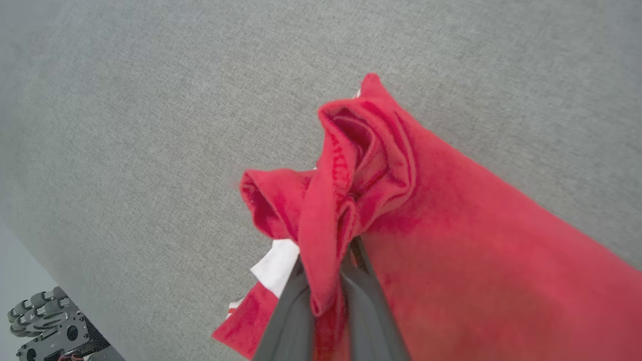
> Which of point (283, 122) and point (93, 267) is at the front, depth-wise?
It looks like point (283, 122) is nearer.
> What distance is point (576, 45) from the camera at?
16.4 centimetres from the camera.
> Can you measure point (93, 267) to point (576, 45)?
Close to 38.6 centimetres.
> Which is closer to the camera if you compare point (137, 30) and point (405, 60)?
Looks like point (405, 60).
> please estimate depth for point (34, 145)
Close to 24.2 centimetres.
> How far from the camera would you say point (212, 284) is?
It's 17.8 centimetres away.
